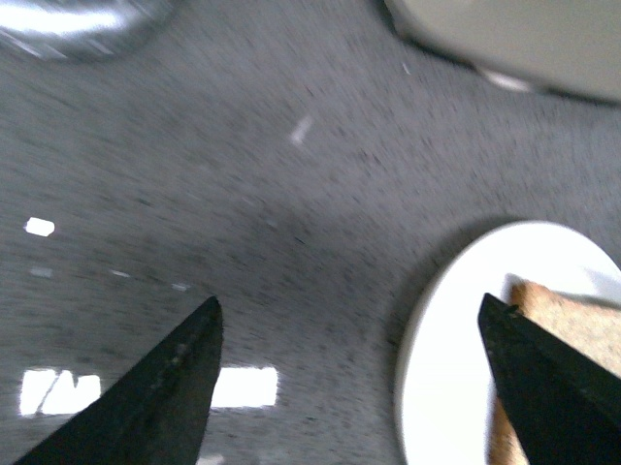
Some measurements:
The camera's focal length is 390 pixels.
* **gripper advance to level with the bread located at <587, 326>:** 0.10 m
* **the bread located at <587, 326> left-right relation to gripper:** right
